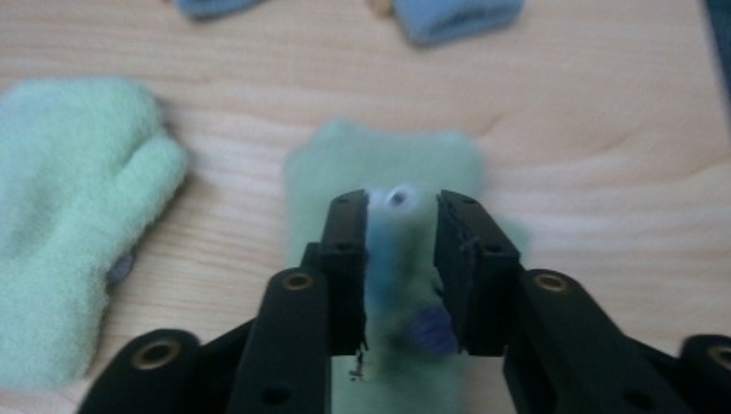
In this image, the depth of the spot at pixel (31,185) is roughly 13.1 centimetres.
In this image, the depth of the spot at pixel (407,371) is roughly 11.5 centimetres.
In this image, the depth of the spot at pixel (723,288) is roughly 12.9 centimetres.
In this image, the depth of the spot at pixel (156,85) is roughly 17.5 centimetres.
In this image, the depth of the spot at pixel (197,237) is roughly 14.5 centimetres.
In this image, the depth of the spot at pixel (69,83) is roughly 14.5 centimetres.
